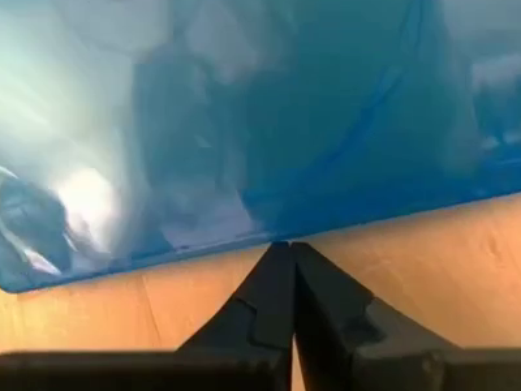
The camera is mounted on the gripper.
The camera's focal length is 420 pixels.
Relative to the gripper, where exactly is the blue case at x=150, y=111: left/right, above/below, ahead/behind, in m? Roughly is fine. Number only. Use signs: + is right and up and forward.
[-0.04, 0.03, 0.03]
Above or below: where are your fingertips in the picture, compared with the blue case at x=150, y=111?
below
